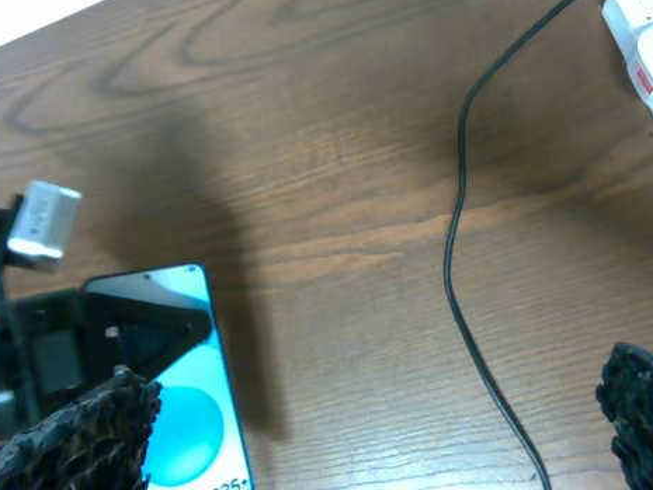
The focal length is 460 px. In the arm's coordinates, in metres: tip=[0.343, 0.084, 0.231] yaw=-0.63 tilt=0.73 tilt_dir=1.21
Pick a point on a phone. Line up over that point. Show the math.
Phone: pixel (195, 448)
Going straight down, the gripper lands at: (437, 374)
Gap right in the picture ~ -0.142 m
Gap up in the picture ~ -0.043 m
Picture right, in the arm's axes = (cos(yaw), sin(yaw)) = (cos(-0.63), sin(-0.63)) = (0.808, -0.589)
Picture up, in the arm's axes = (-sin(yaw), cos(yaw)) = (0.589, 0.808)
Move = gap right * picture right + gap up * picture up = -0.142 * (0.808, -0.589) + (-0.043) * (0.589, 0.808) = (-0.140, 0.049) m
Goal = tip + move = (0.343, 0.084) + (-0.140, 0.049) = (0.203, 0.133) m
Length of the move = sqrt((-0.140)**2 + 0.049**2) = 0.148 m
Lined up before the move (within 0.02 m)? 0.148 >= 0.02, so no
